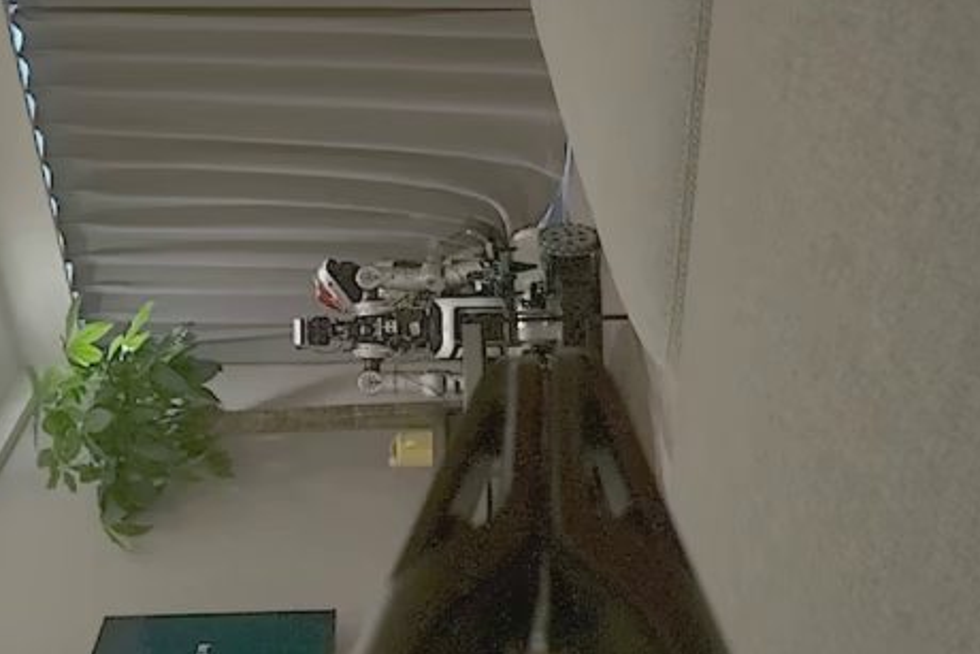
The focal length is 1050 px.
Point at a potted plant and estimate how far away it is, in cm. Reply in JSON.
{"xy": [126, 399], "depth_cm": 367.4}
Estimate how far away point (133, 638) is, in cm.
322.5
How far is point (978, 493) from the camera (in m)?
0.229
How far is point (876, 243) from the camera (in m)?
0.267
